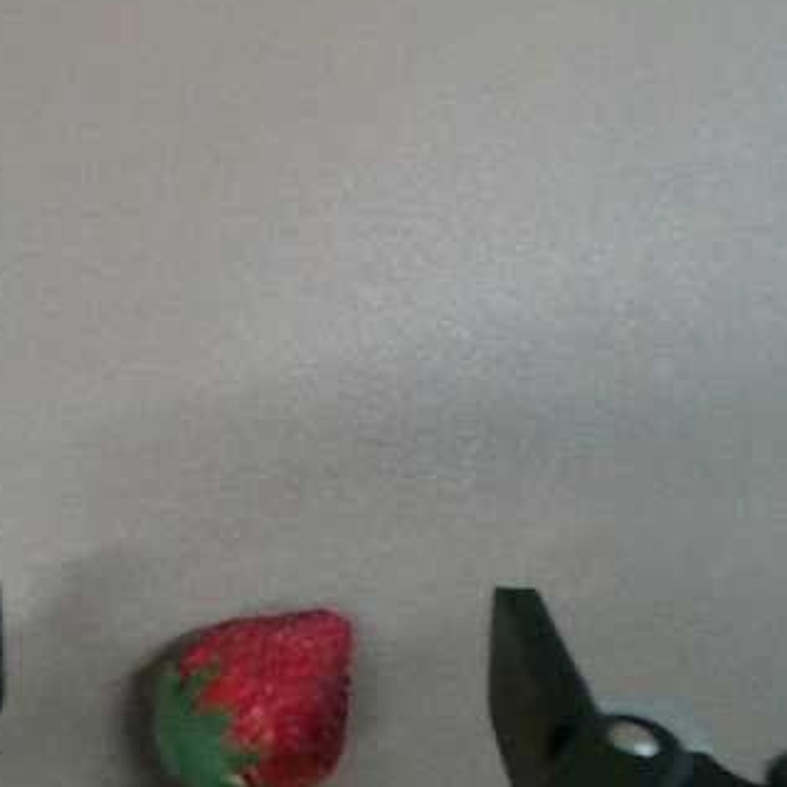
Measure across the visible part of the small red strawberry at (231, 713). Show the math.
Actual span ≈ 3.2 cm
Edges: (157, 708), (344, 722)
Span in pixels = √((344 - 157)² + (722 - 708)²) = 188 px
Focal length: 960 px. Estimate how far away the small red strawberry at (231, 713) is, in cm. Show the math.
Distance = focal length · actual span / span in pixels = 960 · 3.2 / 188 = 16.3 cm
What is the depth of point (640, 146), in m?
0.222
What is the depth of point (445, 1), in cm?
21.9
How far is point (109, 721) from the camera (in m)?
0.171
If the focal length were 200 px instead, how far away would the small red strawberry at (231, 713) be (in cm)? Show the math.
Distance = focal length · actual span / span in pixels = 200 · 3.2 / 188 = 3.4 cm
